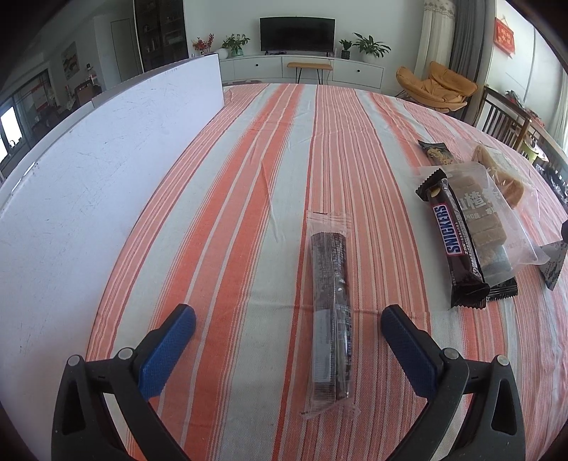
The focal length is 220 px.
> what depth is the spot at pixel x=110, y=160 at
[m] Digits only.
0.112
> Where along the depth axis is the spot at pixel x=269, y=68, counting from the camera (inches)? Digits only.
76.2
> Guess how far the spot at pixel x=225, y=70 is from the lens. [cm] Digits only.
197.0
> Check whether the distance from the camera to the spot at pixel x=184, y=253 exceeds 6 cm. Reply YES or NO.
YES.
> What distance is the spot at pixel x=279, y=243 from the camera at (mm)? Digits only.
139
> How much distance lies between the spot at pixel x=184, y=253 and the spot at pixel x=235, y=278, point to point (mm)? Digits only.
42
